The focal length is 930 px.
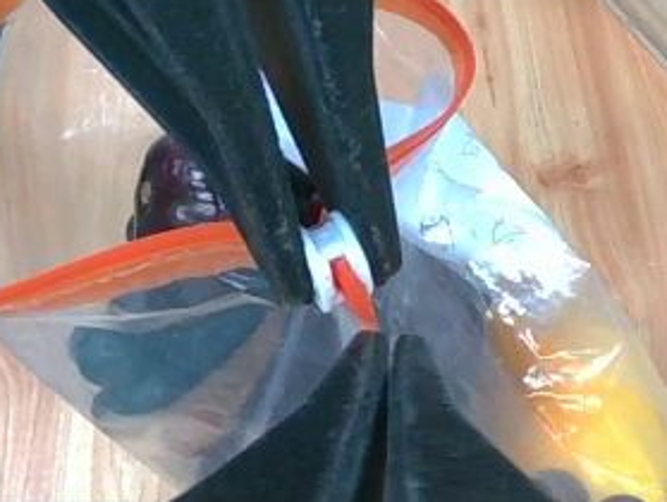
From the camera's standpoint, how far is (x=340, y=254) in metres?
0.153

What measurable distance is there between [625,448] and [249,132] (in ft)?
0.503

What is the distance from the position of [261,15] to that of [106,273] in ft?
0.238

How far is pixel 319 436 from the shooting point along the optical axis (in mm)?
100

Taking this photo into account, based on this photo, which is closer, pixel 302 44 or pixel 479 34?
pixel 302 44

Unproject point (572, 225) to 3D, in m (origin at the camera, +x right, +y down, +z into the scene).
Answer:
(0.117, -0.012, 0.444)

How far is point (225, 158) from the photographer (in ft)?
0.466

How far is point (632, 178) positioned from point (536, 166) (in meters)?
0.049

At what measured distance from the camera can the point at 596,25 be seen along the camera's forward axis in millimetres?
501

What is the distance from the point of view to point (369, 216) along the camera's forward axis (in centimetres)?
15.1

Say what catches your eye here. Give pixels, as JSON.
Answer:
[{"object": "red-orange zipper", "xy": [63, 276]}]

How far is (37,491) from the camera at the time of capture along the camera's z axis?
0.387 m

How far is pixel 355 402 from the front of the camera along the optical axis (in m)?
0.111

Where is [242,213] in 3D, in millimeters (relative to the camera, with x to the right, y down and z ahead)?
(-14, -6, 148)

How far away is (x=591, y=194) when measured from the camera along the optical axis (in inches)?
17.81

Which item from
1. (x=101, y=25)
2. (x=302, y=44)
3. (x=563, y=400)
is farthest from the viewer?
(x=563, y=400)
